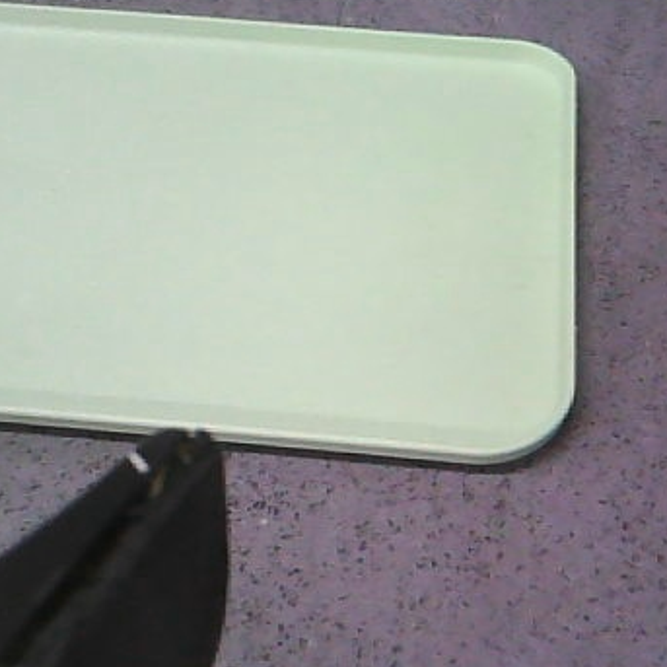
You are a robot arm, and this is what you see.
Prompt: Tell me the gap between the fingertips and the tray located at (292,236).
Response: About 30.2 cm from the tray located at (292,236).

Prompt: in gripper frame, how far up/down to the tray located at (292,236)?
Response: Go 7.6 cm down.

